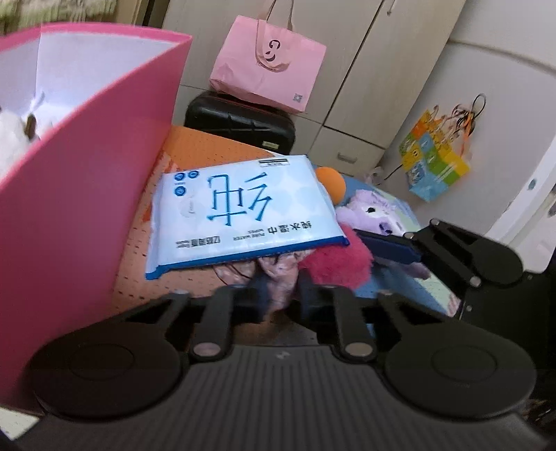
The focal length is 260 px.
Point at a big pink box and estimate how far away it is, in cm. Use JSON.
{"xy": [79, 194], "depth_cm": 6.4}
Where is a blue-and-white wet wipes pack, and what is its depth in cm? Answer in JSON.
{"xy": [239, 212], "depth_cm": 15.8}
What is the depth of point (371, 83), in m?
0.882
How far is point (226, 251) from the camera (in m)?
0.143
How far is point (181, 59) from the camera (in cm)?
18.2
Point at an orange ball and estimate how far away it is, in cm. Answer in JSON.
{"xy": [332, 182], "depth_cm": 24.6}
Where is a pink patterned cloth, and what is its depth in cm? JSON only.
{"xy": [278, 273], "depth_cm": 13.7}
